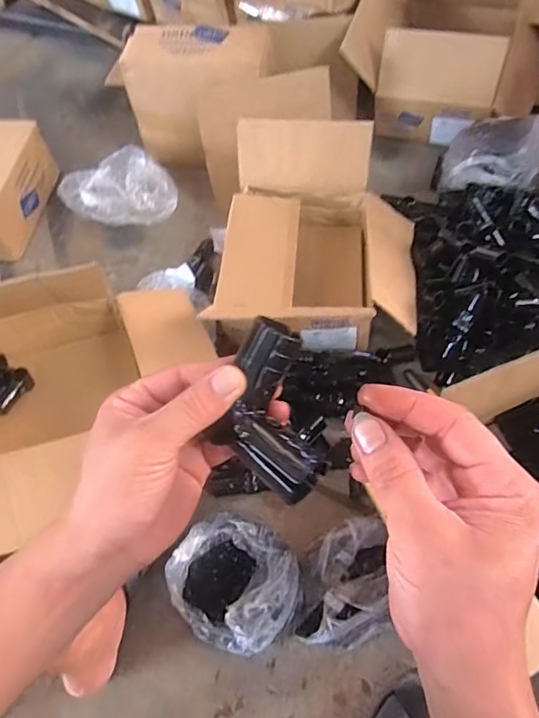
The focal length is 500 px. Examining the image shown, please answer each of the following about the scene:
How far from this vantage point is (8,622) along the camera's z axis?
269 millimetres

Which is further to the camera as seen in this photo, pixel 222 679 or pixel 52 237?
pixel 52 237

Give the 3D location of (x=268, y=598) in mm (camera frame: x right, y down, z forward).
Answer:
(-2, 335, 697)

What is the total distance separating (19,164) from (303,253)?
673 millimetres

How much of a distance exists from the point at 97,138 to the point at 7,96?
1.180 feet

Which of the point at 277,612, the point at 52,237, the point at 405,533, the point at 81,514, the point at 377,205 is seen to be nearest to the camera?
the point at 405,533

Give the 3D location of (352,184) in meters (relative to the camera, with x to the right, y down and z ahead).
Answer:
(0.172, -0.364, 1.039)

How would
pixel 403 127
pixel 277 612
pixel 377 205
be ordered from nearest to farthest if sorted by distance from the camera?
pixel 277 612 < pixel 377 205 < pixel 403 127

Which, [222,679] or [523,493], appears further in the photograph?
[222,679]

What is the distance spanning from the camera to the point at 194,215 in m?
1.205

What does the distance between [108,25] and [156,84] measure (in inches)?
24.93

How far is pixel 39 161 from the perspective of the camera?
1.205 metres

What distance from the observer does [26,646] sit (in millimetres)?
278

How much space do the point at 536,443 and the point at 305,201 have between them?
25.69 inches

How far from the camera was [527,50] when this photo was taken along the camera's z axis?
132.5cm

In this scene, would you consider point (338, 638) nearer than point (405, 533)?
No

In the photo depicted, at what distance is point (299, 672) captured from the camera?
71.0 cm

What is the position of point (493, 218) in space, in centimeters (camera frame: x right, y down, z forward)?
(45.3, -28.5, 101.1)

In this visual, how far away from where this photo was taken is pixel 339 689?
2.280 feet

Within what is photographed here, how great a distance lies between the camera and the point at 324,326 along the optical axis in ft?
2.833

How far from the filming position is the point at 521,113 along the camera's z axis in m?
1.219

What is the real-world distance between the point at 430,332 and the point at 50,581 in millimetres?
789

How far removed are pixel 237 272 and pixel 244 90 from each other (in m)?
0.442
